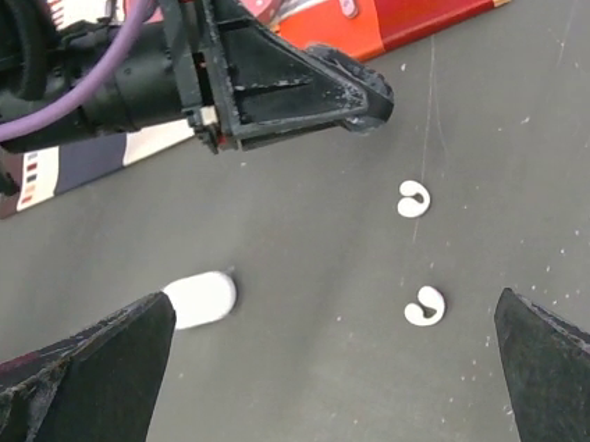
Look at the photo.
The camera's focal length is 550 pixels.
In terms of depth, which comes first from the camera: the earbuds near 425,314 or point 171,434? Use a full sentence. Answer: Measured from the camera, the closer of the earbuds near 425,314 and point 171,434 is the earbuds near 425,314.
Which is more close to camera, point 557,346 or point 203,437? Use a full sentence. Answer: Out of point 557,346 and point 203,437, closest to the camera is point 557,346.
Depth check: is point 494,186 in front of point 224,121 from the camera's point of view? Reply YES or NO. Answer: NO
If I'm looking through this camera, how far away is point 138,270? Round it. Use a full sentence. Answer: Point 138,270 has a depth from the camera of 20 in.
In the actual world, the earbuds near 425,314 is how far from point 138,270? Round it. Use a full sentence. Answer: From the earbuds near 425,314 to point 138,270 it is 11 in.
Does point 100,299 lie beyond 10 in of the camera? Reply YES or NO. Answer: YES
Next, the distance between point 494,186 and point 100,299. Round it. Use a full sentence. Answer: The segment joining point 494,186 and point 100,299 has a length of 14 in.
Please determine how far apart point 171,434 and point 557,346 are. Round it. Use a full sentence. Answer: A string stretched from point 171,434 to point 557,346 would measure 15 in.
